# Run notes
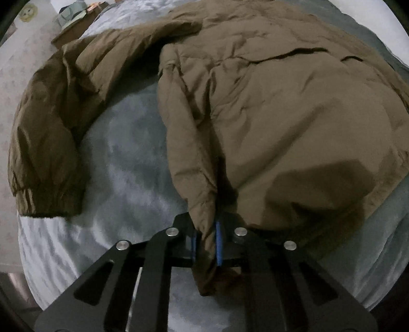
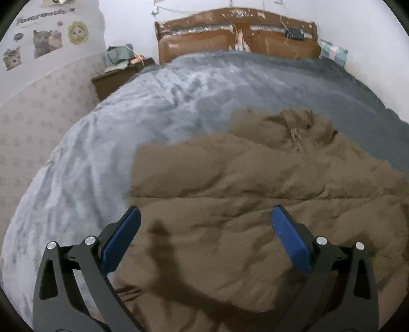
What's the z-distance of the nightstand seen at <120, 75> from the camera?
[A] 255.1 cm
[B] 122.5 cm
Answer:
B
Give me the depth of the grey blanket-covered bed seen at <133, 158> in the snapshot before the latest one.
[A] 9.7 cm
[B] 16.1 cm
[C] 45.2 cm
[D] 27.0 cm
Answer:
B
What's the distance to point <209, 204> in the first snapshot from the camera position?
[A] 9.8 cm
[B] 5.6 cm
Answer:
A
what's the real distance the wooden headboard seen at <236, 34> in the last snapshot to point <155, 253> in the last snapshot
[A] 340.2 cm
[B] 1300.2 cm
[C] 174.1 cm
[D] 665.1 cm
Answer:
C
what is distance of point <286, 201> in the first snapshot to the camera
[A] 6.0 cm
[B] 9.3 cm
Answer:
B
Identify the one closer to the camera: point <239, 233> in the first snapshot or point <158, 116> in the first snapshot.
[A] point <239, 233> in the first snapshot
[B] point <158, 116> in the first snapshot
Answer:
A
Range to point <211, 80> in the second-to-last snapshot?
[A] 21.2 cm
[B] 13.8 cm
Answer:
B
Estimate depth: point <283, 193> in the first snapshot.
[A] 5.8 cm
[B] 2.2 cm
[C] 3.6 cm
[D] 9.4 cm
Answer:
D
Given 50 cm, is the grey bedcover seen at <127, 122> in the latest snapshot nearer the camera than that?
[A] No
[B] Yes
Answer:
B
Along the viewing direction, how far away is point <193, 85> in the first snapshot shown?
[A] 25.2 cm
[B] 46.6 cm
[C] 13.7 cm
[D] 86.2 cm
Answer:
C
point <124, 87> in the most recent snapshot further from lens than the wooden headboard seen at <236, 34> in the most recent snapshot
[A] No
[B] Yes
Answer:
A
